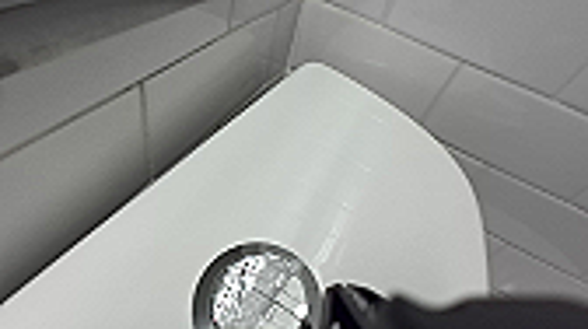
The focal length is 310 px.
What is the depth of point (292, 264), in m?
0.168
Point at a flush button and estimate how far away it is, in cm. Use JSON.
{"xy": [257, 288], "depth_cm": 15.6}
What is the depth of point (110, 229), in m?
0.165
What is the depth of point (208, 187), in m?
0.196
